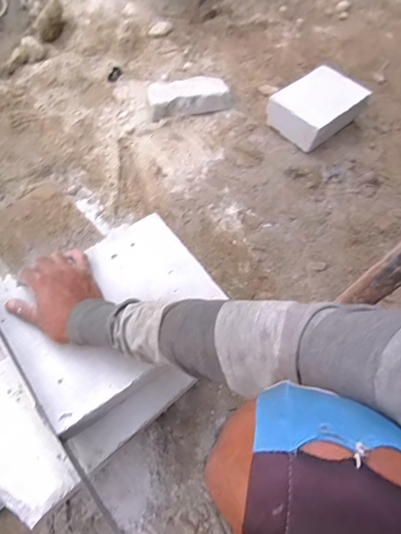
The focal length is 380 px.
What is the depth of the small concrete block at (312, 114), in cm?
93.2
